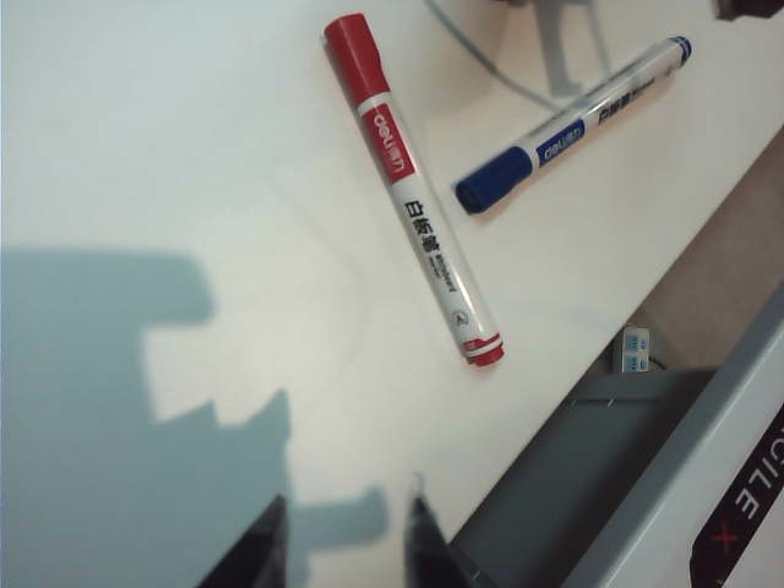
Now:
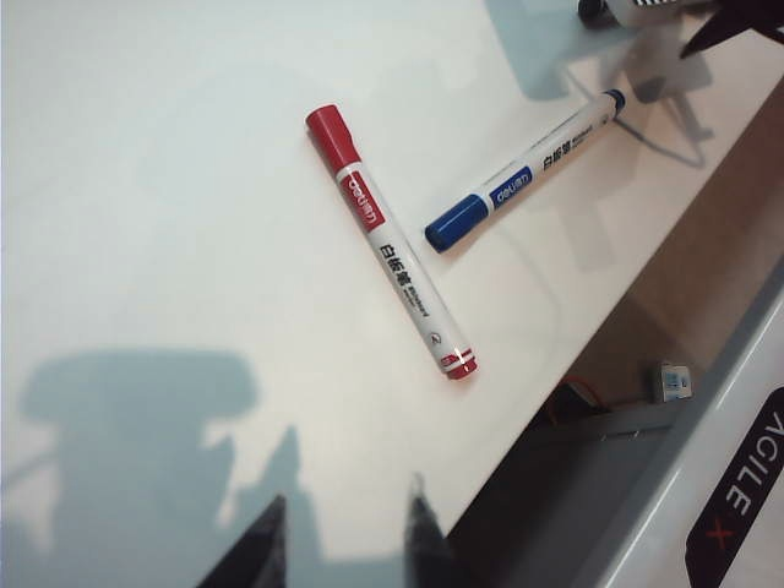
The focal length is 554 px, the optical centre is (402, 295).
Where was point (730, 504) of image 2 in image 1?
[739, 507]
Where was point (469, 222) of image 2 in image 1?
[510, 181]
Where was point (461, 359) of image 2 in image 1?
[487, 345]
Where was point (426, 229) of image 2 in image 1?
[460, 184]
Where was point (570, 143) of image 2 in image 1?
[629, 96]
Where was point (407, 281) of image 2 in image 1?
[434, 247]
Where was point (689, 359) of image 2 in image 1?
[650, 322]
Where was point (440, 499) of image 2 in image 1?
[443, 499]
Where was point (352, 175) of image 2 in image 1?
[378, 109]
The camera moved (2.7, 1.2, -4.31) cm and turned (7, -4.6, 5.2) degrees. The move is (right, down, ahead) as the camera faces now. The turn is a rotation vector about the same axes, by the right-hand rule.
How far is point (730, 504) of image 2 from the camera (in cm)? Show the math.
In image 1: (739, 507)
Lens distortion: small
Without the rotation = (739, 507) rotated by (-7, 4.6, -5.2) degrees = (848, 566)
Disparity in x = 848 - 730 = 118 px
Pixels from centre = 848 - 402 = 446 px
Depth = (focal length · move right - pixels from centre · move ahead) / disparity = (554 · 2.7 - 446 · (-4.31)) / 118 = (1495.8 - (-1922.26)) / 118 = 3418.06 / 118 = 29.0 cm
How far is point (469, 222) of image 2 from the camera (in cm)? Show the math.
In image 1: (510, 181)
Lens distortion: small
Without the rotation = (510, 181) rotated by (-7, 4.6, -5.2) degrees = (547, 237)
Disparity in x = 547 - 469 = 78 px
Pixels from centre = 547 - 402 = 145 px
Depth = (focal length · move right - pixels from centre · move ahead) / disparity = (554 · 2.7 - 145 · (-4.31)) / 78 = (1495.8 - (-624.95)) / 78 = 2120.75 / 78 = 27.2 cm
